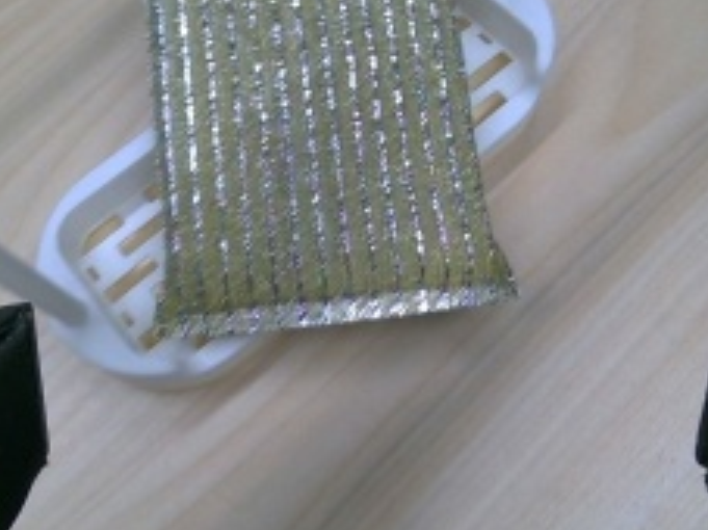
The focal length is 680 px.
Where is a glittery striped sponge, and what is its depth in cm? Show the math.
Pixel: (329, 232)
Endpoints: (157, 129), (465, 105)
Apparent size = √((465 − 157)² + (129 − 105)²) = 309 px
Physical size ≈ 8.5 cm
Depth = focal length × physical size ÷ apparent size = 680 × 8.5 ÷ 309 = 18.7 cm
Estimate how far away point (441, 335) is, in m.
0.20
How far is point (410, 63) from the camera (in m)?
0.19
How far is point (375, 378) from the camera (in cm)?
19.6
